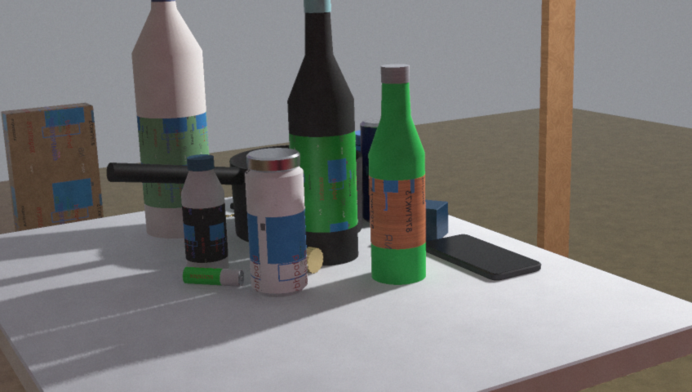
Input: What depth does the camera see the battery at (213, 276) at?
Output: 1033 millimeters
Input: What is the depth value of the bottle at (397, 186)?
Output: 999 millimeters
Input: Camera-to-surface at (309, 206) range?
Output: 1082 millimeters
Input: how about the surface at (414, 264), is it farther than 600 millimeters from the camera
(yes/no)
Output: Yes
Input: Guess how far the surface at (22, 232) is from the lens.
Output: 1272 millimeters
